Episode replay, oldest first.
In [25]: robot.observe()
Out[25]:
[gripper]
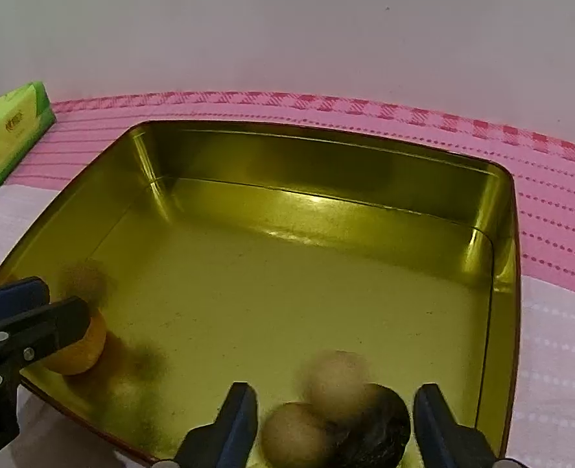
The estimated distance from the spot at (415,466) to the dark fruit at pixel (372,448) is 3.5 centimetres.
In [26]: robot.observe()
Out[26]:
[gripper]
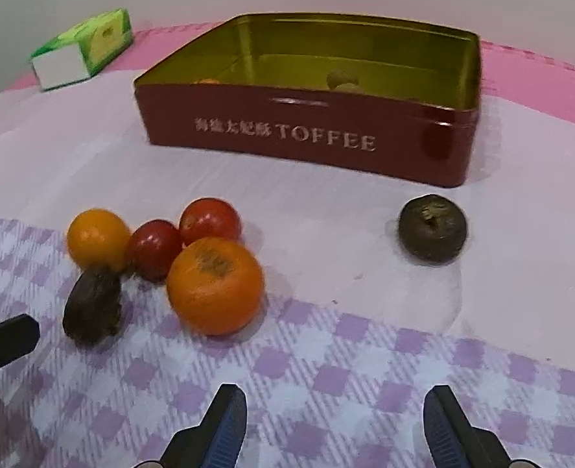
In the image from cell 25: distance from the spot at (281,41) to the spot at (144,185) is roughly 16.9 centimetres
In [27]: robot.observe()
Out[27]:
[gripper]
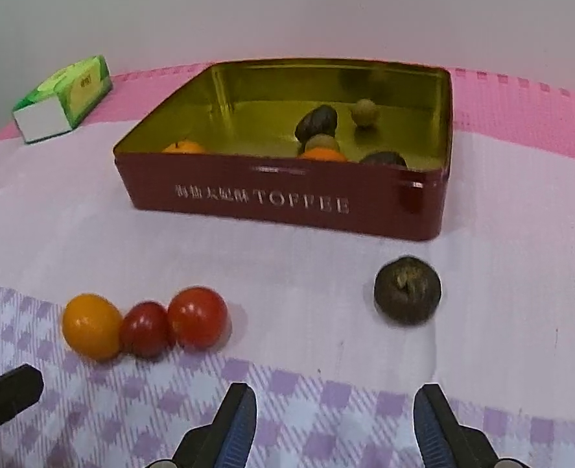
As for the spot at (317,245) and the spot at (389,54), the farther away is the spot at (389,54).
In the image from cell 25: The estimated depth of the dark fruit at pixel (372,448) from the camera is 11.0 centimetres.
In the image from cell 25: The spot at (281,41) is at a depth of 32.0 centimetres.
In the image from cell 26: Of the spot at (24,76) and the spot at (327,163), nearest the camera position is the spot at (327,163).
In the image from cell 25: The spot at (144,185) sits 26.9 centimetres from the camera.
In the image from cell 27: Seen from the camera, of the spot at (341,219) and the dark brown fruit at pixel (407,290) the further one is the spot at (341,219).
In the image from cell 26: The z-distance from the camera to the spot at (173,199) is 23.7 centimetres.
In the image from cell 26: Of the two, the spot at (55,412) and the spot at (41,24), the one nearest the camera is the spot at (55,412).
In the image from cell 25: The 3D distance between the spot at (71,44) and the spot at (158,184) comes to 29.2 centimetres.
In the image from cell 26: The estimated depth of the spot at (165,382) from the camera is 15.2 centimetres.
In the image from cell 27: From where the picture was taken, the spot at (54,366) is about 20.1 centimetres away.
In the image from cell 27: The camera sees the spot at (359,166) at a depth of 20.9 centimetres.
